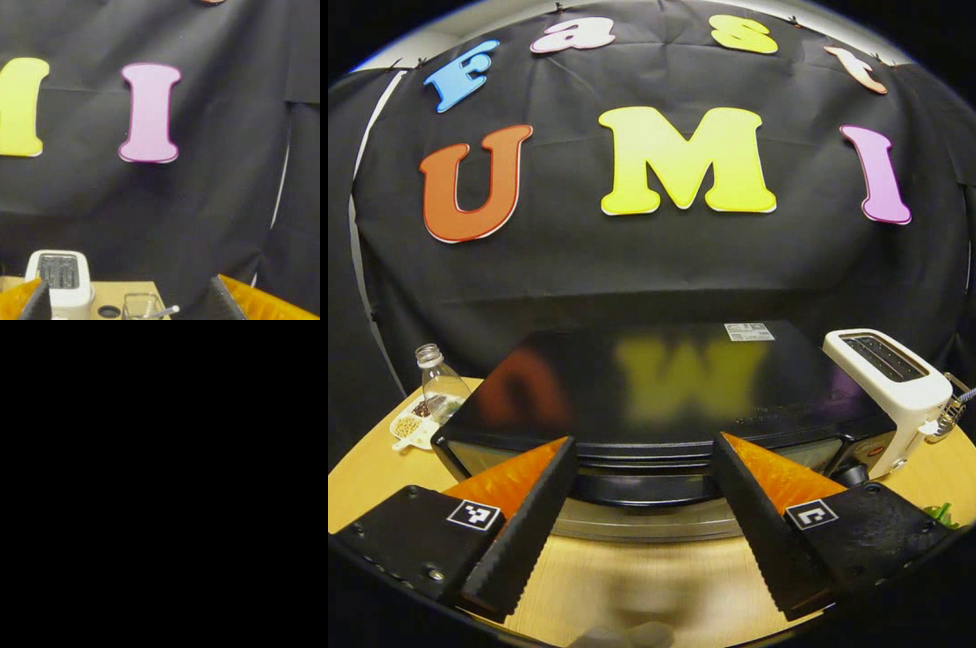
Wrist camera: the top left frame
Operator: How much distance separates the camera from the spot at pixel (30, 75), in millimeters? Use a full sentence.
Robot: Judging by eye, the spot at pixel (30, 75) is 785 mm from the camera.
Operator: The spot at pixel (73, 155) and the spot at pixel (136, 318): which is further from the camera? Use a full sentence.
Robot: Of the pair the spot at pixel (73, 155) and the spot at pixel (136, 318), the one farther out is the spot at pixel (73, 155).
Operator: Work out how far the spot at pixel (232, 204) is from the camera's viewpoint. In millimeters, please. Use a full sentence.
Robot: The spot at pixel (232, 204) is at a depth of 974 mm.
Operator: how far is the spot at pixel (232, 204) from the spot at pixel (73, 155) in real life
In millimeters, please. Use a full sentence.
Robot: Measured in 3D, the distance from the spot at pixel (73, 155) to the spot at pixel (232, 204) is 510 mm.
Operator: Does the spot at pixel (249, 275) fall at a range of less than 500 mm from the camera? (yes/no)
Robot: No.
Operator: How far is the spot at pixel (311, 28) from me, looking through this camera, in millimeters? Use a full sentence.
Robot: In this image, the depth of the spot at pixel (311, 28) is roughly 864 mm.
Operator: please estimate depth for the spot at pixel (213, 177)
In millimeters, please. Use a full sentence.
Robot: The camera depth at the spot at pixel (213, 177) is 964 mm.
